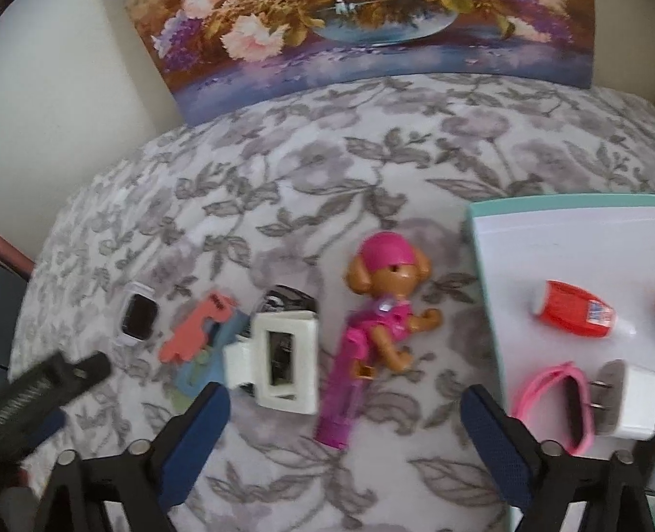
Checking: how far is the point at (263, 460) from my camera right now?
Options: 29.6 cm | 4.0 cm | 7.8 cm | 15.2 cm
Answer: 15.2 cm
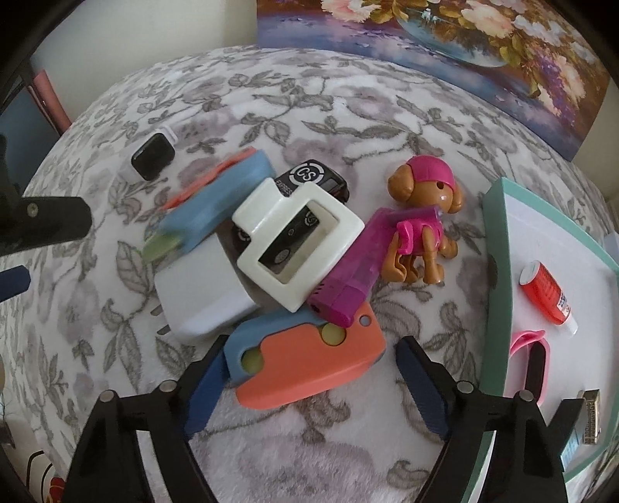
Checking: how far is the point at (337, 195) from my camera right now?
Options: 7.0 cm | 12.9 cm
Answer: 12.9 cm
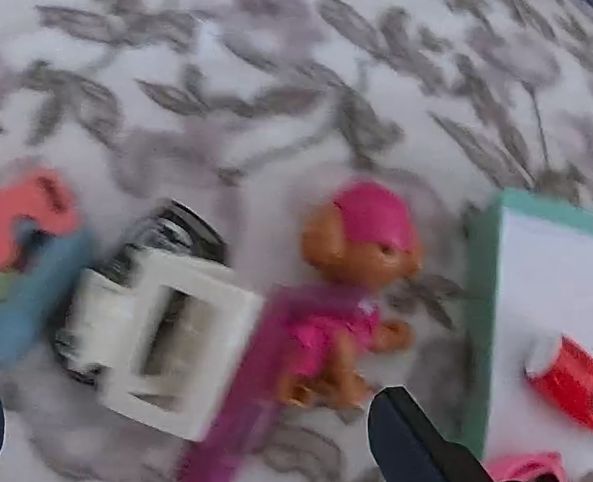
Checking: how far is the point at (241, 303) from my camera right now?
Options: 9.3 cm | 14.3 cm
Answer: 14.3 cm
